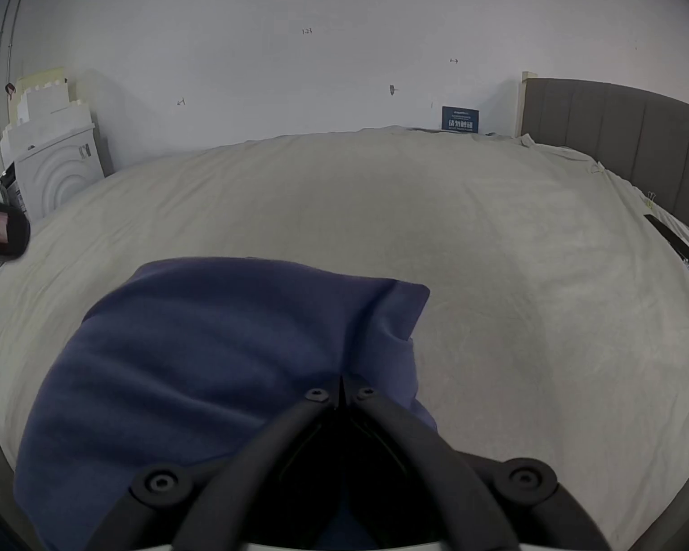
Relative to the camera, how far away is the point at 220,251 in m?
0.228

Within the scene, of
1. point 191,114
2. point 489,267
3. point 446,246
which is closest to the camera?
point 489,267

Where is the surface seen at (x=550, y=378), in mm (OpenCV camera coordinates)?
(120, 62, 111)

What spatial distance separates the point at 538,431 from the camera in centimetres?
9.0

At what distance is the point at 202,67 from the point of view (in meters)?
0.783

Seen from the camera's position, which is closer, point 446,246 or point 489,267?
point 489,267

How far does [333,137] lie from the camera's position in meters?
0.747

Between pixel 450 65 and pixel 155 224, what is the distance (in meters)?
1.188

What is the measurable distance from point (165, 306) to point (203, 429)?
0.259ft

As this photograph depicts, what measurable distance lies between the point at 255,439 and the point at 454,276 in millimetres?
175

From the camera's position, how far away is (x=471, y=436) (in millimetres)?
98

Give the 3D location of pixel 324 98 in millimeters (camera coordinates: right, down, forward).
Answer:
(-87, -741, 902)

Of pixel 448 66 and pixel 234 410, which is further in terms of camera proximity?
pixel 448 66

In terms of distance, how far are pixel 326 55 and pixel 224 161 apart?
0.686 meters

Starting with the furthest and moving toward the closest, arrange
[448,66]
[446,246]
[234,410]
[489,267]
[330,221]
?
1. [448,66]
2. [330,221]
3. [446,246]
4. [489,267]
5. [234,410]

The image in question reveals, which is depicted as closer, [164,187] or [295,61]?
[164,187]

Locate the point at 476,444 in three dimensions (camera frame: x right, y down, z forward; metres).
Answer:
(0.063, 0.081, 0.095)

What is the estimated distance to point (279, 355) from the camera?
127 millimetres

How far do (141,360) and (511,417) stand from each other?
0.684 ft

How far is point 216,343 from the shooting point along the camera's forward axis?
0.420 feet

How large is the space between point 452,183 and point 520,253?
17.6 centimetres

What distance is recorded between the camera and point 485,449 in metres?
0.092

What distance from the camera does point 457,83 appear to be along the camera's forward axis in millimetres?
824
